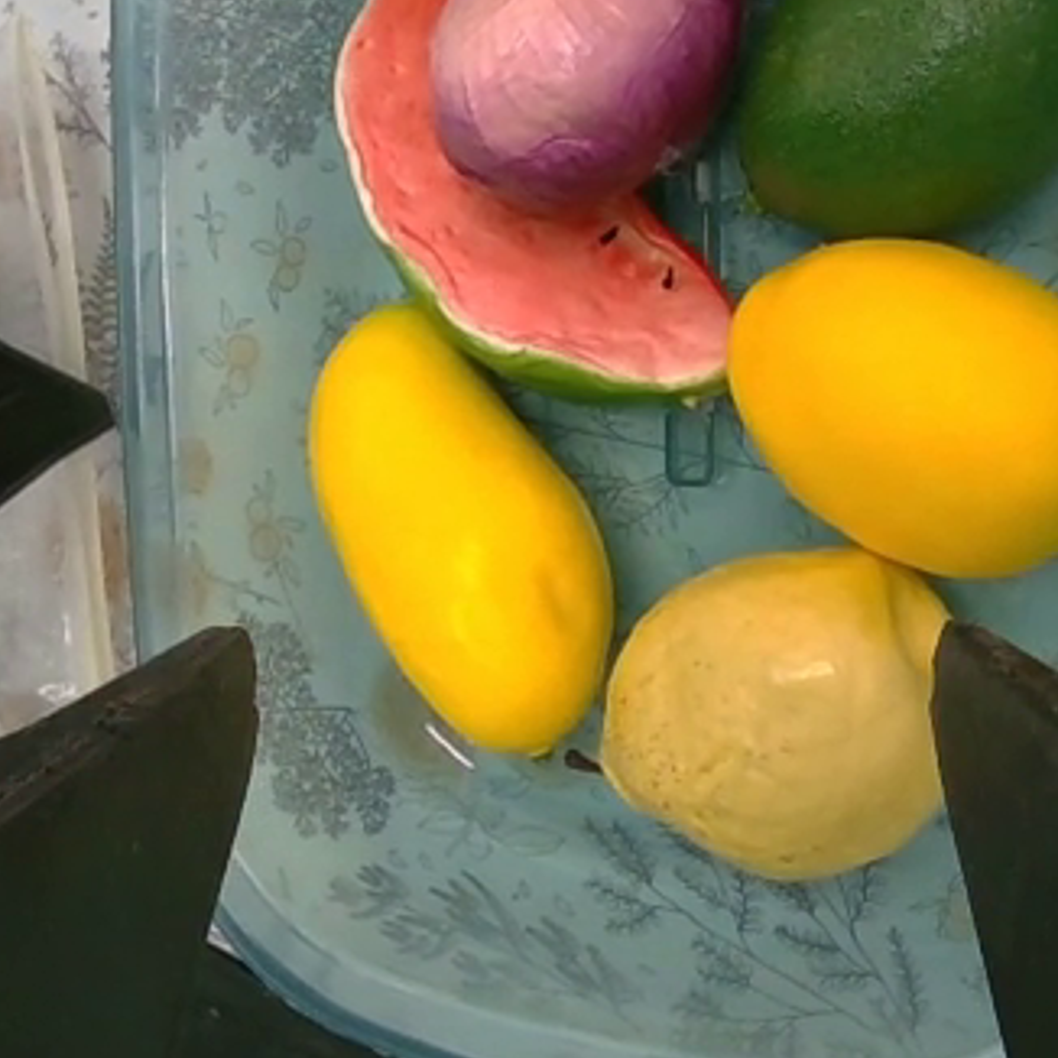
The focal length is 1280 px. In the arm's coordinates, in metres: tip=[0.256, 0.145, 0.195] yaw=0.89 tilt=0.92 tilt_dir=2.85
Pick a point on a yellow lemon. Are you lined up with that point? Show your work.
Yellow lemon: pixel (923, 394)
Going straight down, the gripper lands at: (881, 555)
Error right in the picture ~ 0.012 m
Error up in the picture ~ 0.033 m
Picture right, in the arm's axes = (cos(yaw), sin(yaw)) = (cos(0.89), sin(0.89)) = (0.629, 0.777)
Picture up, in the arm's axes = (-sin(yaw), cos(yaw)) = (-0.777, 0.629)
Move = error right * picture right + error up * picture up = 0.012 * (0.629, 0.777) + 0.033 * (-0.777, 0.629) = (-0.018, 0.030) m
Target = tip + move = (0.256, 0.145) + (-0.018, 0.030) = (0.238, 0.175) m
Distance to move = sqrt((-0.018)**2 + 0.030**2) = 0.035 m
Lined up (within 0.02 m)? 0.035 >= 0.02, so no
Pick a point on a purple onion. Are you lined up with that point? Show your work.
Purple onion: pixel (585, 37)
Going straight down, the gripper lands at: (881, 555)
Error right in the picture ~ -0.051 m
Error up in the picture ~ 0.104 m
Picture right, in the arm's axes = (cos(yaw), sin(yaw)) = (cos(0.89), sin(0.89)) = (0.629, 0.777)
Picture up, in the arm's axes = (-sin(yaw), cos(yaw)) = (-0.777, 0.629)
Move = error right * picture right + error up * picture up = -0.051 * (0.629, 0.777) + 0.104 * (-0.777, 0.629) = (-0.113, 0.026) m
Target = tip + move = (0.256, 0.145) + (-0.113, 0.026) = (0.143, 0.171) m
Distance to move = sqrt((-0.113)**2 + 0.026**2) = 0.116 m
Lined up (within 0.02 m)? 0.116 >= 0.02, so no
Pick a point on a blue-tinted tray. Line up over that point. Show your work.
Blue-tinted tray: pixel (478, 920)
Going straight down, the gripper lands at: (881, 555)
Error right in the picture ~ -0.134 m
Error up in the picture ~ -0.119 m
Picture right, in the arm's axes = (cos(yaw), sin(yaw)) = (cos(0.89), sin(0.89)) = (0.629, 0.777)
Picture up, in the arm's axes = (-sin(yaw), cos(yaw)) = (-0.777, 0.629)
Move = error right * picture right + error up * picture up = -0.134 * (0.629, 0.777) + (-0.119) * (-0.777, 0.629) = (0.008, -0.179) m
Target = tip + move = (0.256, 0.145) + (0.008, -0.179) = (0.264, -0.034) m
Distance to move = sqrt(0.008**2 + (-0.179)**2) = 0.179 m
Already lined up (within 0.02 m)? 0.179 >= 0.02, so no
